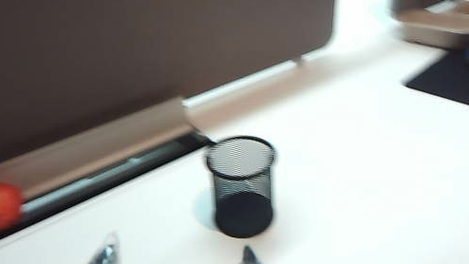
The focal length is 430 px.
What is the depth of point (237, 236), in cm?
54.3
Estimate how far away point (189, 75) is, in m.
0.810
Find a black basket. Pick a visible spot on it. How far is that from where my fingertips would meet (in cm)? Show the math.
Where the fingertips would meet: at (176, 263), depth ≈ 9.5 cm
Black basket: at (240, 183), depth ≈ 50.5 cm
Ahead = object depth − fingertip depth = 50.5 − 9.5 = 41.0 cm
Right of the fingertips ≈ 3.5 cm
Down from the fingertips ≈ 7.2 cm
Straight-line distance = √(ahead² + right² + down²) = √(41.0² + 3.5² + 7.2²) = 41.8 cm
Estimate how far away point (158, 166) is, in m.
0.693
